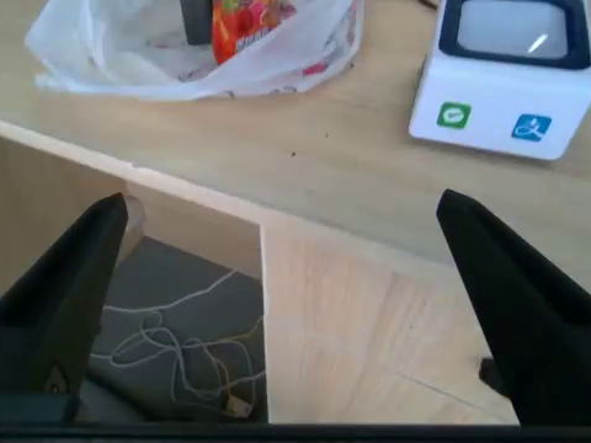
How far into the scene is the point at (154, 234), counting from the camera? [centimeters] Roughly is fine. 146
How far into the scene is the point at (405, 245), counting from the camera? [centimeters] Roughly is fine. 28
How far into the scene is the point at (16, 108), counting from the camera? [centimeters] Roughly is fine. 37
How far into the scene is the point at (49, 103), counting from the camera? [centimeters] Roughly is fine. 37
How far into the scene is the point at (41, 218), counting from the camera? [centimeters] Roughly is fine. 102
